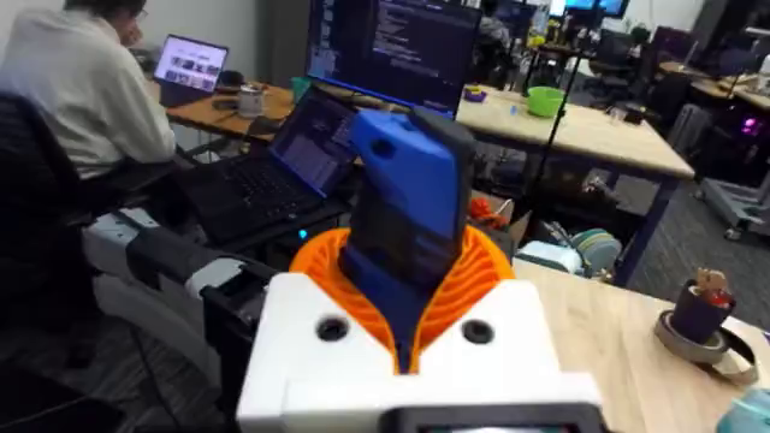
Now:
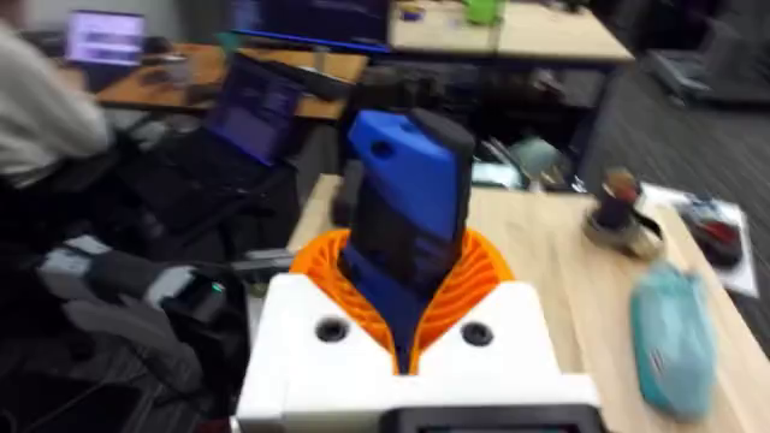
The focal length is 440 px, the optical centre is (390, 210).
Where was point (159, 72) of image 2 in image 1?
[231, 101]
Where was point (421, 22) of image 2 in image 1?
[482, 104]
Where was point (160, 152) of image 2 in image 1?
[219, 165]
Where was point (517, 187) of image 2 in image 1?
[580, 272]
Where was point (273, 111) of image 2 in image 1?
[341, 145]
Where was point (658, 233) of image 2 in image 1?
[749, 357]
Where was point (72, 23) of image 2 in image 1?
[164, 46]
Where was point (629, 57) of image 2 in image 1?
[688, 171]
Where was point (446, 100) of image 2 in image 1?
[494, 184]
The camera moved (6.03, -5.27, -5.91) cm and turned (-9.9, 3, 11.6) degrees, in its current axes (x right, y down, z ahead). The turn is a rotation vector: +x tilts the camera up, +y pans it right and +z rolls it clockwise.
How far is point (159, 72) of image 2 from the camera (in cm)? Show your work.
Same point in image 1: (231, 101)
Lens distortion: small
Corrected for the turn = (231, 101) rotated by (9.9, -3, -11.6) degrees = (167, 53)
Shift in y = 53 - 72 = -19 px
Pixels from centre = 53 - 210 = -157 px
Depth = (focal length * move down - pixels from centre * move ahead) / shift = (440 * (-5.27) - (-157) * (-5.91)) / (-19) = (-2318.8 - 927.87) / (-19) = -3246.67 / (-19) = 170.9 cm
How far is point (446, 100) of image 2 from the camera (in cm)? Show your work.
Same point in image 1: (494, 184)
Lens distortion: small
Corrected for the turn = (494, 184) rotated by (9.9, -3, -11.6) degrees = (457, 89)
Shift in x = 457 - 446 = 11 px
Pixels from centre = 457 - 390 = 67 px
Depth = (focal length * move right - pixels from centre * move ahead) / shift = (440 * 6.03 - 67 * (-5.91)) / 11 = (2653.2 - (-395.97)) / 11 = 3049.17 / 11 = 277.2 cm
